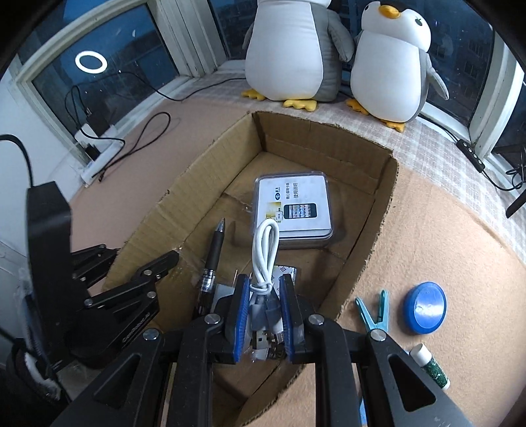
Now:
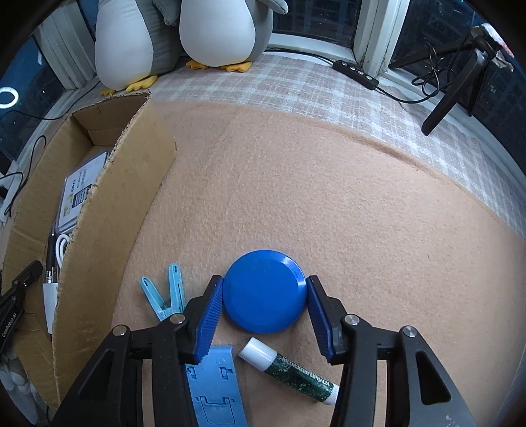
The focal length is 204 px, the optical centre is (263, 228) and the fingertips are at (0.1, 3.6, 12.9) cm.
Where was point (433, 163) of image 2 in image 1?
[509, 242]
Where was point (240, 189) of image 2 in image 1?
[421, 243]
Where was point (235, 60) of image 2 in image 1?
[397, 120]
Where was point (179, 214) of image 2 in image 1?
[382, 252]
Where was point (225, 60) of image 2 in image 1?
[389, 116]
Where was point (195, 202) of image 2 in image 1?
[394, 245]
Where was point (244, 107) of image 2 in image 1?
[414, 173]
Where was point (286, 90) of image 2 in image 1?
[435, 164]
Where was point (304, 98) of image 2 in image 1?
[445, 175]
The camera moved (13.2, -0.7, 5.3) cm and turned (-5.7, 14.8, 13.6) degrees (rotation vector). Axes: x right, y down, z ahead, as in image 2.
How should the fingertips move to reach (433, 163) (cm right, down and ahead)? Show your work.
Same point in image 1: (509, 242)
Lens distortion: too large to triangulate
Depth by eye ≈ 15.7 cm
Right of the camera ≈ 18.7 cm
Down from the camera ≈ -7.1 cm
Offset = (right, down, depth) − fingertips = (18.7, -7.1, 15.7) − (0.1, 3.6, 12.9) = (18.6, -10.7, 2.8) cm
Would closing now pinch that exact spot? no
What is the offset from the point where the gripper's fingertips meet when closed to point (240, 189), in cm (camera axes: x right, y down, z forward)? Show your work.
Same point in image 1: (421, 243)
Lens distortion: too large to triangulate
Depth by eye ≈ 14.8 cm
Right of the camera = (x − centre x) × depth / focal length = (240 − 263) × 14.8 / 204 = -1.7 cm
Down from the camera = (y − centre y) × depth / focal length = (189 − 228) × 14.8 / 204 = -2.8 cm
Offset = (right, down, depth) − fingertips = (-1.7, -2.8, 14.8) − (0.1, 3.6, 12.9) = (-1.8, -6.4, 1.9) cm
Would closing now pinch that exact spot? no
